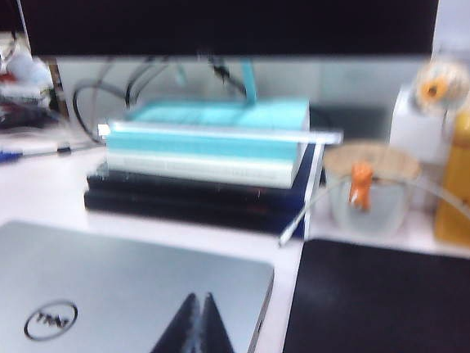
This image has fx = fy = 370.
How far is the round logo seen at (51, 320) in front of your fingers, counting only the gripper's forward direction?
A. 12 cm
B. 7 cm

A. 12 cm

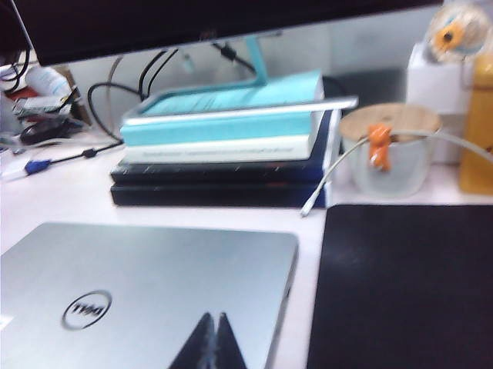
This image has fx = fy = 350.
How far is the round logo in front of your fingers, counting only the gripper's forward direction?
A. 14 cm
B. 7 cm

A. 14 cm

